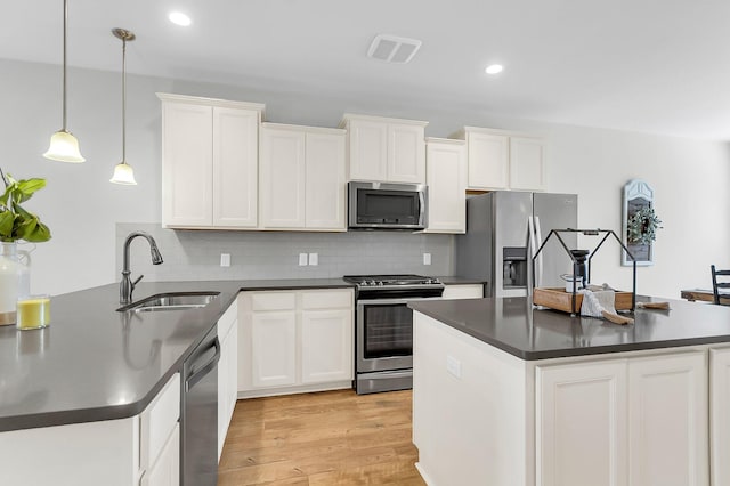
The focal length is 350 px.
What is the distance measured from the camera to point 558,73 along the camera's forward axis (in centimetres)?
318

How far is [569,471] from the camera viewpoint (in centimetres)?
115

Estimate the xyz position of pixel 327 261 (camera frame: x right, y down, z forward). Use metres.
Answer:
(-0.39, 0.20, 3.67)

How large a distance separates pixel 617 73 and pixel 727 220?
3886 mm

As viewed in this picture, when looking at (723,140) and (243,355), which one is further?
(723,140)

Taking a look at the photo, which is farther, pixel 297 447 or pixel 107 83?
pixel 107 83

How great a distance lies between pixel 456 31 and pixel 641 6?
1143 millimetres

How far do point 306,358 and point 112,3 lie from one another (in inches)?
112

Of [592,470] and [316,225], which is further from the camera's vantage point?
[316,225]

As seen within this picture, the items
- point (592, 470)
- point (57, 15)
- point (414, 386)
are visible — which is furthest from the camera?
point (57, 15)

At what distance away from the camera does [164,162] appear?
2.96m

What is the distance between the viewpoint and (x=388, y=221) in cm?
340

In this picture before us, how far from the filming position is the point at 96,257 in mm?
3156

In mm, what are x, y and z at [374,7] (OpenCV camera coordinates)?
(62, -1508, 2260)

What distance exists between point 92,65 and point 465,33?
3153 mm

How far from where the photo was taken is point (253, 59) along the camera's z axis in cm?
295

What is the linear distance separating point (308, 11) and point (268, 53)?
65 cm

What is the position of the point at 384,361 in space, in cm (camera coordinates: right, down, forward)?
(18, 105, 314)

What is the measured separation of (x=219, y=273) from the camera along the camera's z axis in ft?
11.1

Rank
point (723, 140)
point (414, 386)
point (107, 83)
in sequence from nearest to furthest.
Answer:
1. point (414, 386)
2. point (107, 83)
3. point (723, 140)

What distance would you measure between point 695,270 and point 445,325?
5.47m

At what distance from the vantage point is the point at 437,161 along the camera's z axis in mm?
3650

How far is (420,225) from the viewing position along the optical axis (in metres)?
3.49
